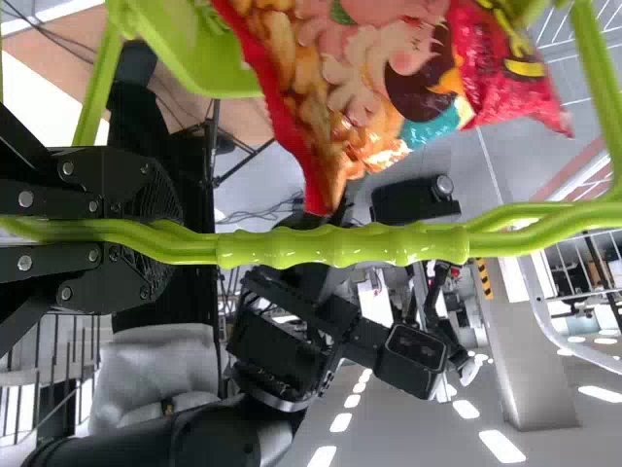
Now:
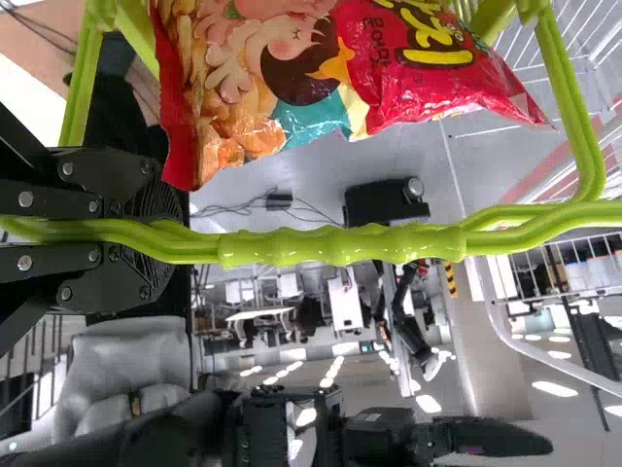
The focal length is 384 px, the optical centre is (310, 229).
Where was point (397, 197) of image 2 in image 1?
[426, 195]
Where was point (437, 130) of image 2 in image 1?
hidden
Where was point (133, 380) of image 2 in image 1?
[163, 388]
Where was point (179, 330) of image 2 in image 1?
[205, 337]
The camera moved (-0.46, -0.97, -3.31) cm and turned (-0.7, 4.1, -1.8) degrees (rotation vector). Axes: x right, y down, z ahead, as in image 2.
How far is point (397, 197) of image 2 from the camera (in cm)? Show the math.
Same point in image 1: (426, 195)
Lens distortion: small
Corrected for the turn = (426, 195) rotated by (0.7, -4.1, 1.8) degrees = (398, 194)
Disparity in y = 194 - 197 = -3 px, too small to triangulate
Depth ≈ 269.4 cm
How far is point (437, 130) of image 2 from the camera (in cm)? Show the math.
Same point in image 1: hidden, so can't triangulate
Depth ≈ 217.1 cm
